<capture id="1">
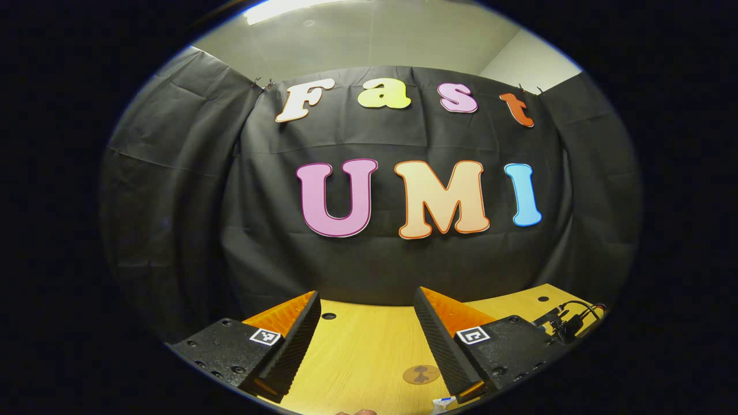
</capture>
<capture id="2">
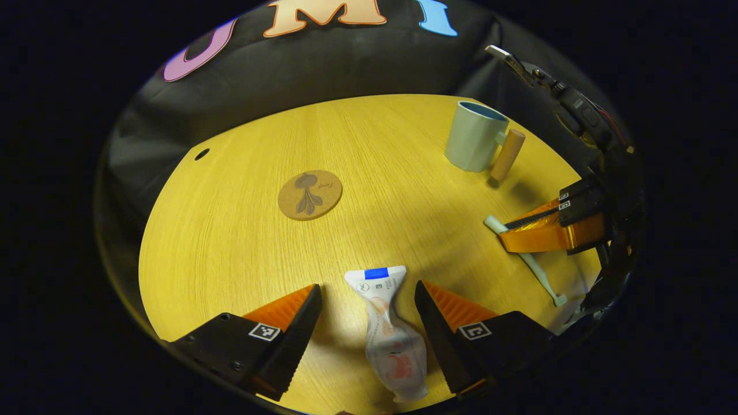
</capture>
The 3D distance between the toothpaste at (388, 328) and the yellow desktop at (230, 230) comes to 18.7 cm.
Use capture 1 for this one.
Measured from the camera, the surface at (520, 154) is 56.7 cm away.
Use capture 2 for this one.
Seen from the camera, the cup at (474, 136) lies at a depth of 16.5 cm.
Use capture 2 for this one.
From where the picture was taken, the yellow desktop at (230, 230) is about 16.1 cm away.
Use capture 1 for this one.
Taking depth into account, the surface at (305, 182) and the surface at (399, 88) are 66.6 cm apart.
